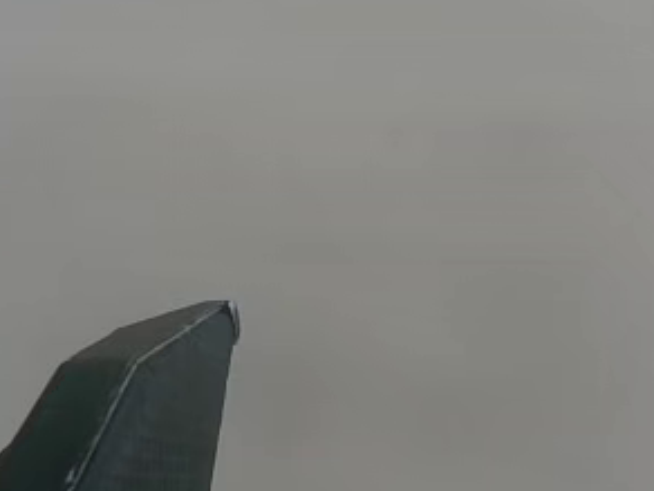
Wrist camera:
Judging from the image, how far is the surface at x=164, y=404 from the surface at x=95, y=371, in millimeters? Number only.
7
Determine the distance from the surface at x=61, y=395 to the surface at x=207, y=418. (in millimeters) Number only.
21
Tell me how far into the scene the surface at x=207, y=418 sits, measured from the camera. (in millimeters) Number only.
91
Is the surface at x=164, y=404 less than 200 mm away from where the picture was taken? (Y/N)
Y
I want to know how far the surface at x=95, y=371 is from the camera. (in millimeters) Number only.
75
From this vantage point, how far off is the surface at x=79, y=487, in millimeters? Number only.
63
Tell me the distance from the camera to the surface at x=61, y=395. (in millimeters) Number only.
73
